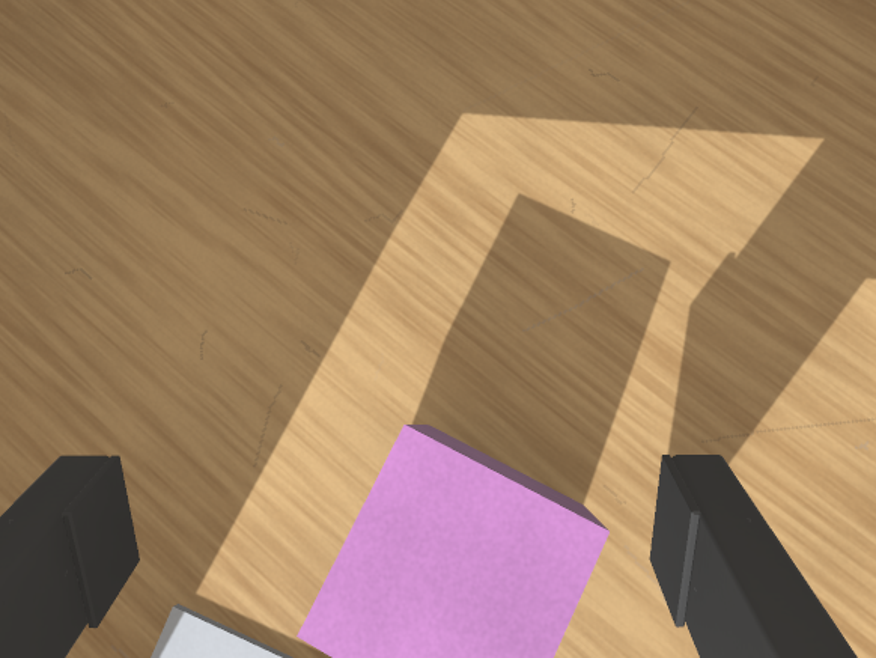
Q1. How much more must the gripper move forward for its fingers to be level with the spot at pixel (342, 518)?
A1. 0.5 inches or so.

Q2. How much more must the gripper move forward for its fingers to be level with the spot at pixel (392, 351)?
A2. 1.1 inches or so.

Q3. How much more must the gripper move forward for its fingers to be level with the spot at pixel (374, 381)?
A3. 1.0 inches or so.

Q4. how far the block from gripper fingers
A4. Looks like 0.8 inches.

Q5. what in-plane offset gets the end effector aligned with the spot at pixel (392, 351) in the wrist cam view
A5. Just 0.1 inches left and 0.6 inches up.

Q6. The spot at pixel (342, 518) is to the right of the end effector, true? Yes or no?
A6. No

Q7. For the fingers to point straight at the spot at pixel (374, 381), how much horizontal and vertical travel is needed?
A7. 0.2 inches left and 0.4 inches up to line up with the spot at pixel (374, 381).

